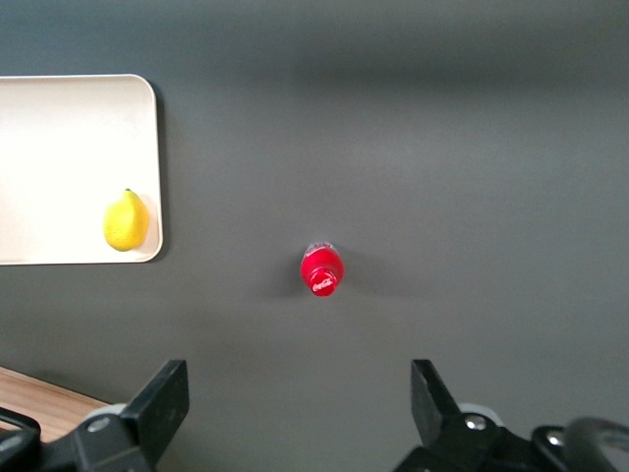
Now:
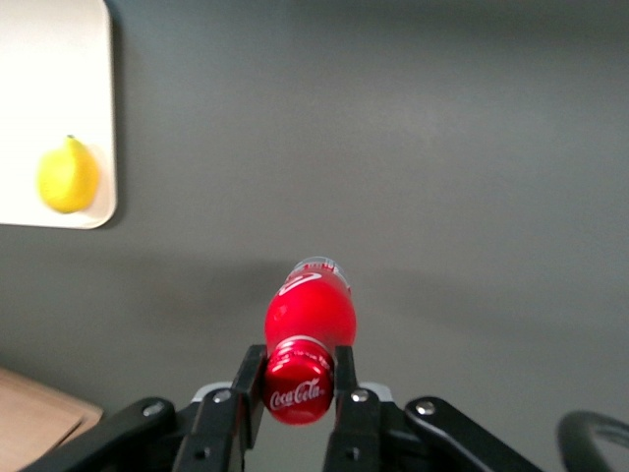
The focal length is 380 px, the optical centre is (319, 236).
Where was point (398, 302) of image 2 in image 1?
[398, 303]
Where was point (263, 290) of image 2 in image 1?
[287, 302]
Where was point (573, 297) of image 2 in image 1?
[542, 287]
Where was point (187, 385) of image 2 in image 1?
[226, 390]
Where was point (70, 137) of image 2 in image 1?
[127, 190]
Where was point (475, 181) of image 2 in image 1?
[450, 199]
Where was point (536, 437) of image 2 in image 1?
[527, 412]
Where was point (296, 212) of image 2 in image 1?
[309, 236]
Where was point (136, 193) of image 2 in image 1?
[178, 230]
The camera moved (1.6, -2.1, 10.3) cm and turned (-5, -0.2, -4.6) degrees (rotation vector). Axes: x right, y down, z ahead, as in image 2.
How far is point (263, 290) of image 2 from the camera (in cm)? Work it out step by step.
Same point in image 1: (287, 302)
Lens distortion: small
Corrected for the turn = (287, 302) rotated by (5, 0.2, 4.6) degrees = (285, 266)
Parallax in y = 266 − 290 = -24 px
Pixels from centre = 266 − 236 = 30 px
Depth = (focal length × move down − pixels from centre × move ahead) / parallax = (380 × (-2.1) − 30 × 10.3) / (-24) = (-798 − 309) / (-24) = -1107 / (-24) = 46.1 cm
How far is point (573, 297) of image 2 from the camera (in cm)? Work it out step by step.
Same point in image 1: (542, 287)
Lens distortion: small
Corrected for the turn = (542, 287) rotated by (5, 0.2, 4.6) degrees = (538, 271)
Parallax in x = 538 − 573 = -35 px
Pixels from centre = 538 − 319 = 219 px
Depth = (focal length × move right − pixels from centre × move ahead) / parallax = (380 × 1.6 − 219 × 10.3) / (-35) = (608 − 2255.7) / (-35) = -1647.7 / (-35) = 47.1 cm
